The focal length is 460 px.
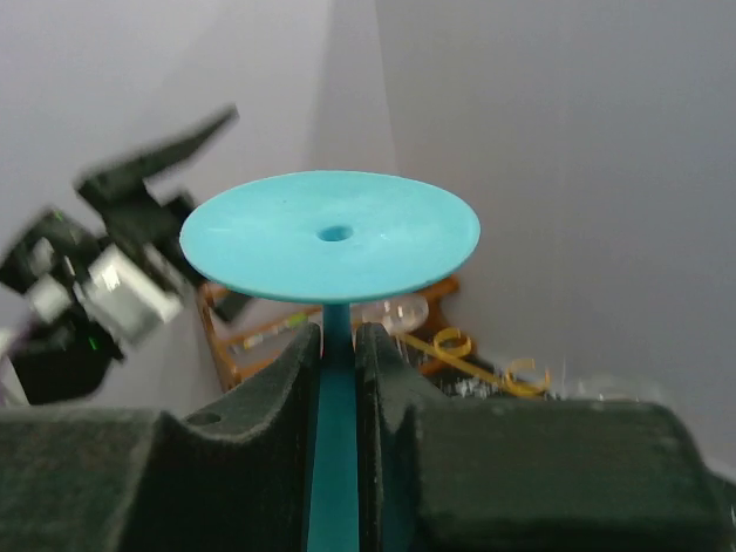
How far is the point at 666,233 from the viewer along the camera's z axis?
615 mm

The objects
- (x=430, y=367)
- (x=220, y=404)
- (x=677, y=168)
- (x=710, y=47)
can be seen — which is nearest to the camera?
(x=220, y=404)

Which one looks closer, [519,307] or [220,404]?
[220,404]

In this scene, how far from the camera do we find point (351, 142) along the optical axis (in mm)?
922

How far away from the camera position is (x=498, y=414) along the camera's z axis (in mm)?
34

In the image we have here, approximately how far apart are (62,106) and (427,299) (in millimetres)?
703

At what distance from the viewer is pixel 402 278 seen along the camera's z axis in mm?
101

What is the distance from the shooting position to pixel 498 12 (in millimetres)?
701

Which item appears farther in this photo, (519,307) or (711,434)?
(519,307)

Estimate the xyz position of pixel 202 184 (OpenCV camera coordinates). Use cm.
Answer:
(-28.2, -15.5, 78.3)

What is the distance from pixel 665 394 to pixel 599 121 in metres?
0.412

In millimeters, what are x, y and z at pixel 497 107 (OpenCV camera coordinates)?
(214, -279, 761)

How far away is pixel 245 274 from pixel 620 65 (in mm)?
664

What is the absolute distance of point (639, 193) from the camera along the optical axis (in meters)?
0.626

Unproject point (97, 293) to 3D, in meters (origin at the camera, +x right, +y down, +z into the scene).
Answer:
(-0.162, 0.011, 0.275)

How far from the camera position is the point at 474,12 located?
73.3 cm

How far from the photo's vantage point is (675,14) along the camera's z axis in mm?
529

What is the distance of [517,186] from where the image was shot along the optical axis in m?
0.782

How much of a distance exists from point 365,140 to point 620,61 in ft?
1.579

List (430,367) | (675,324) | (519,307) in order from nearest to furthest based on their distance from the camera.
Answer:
(675,324), (519,307), (430,367)

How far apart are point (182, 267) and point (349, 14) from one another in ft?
2.316

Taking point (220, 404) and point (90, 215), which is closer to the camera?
point (220, 404)

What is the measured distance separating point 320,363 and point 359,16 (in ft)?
2.975
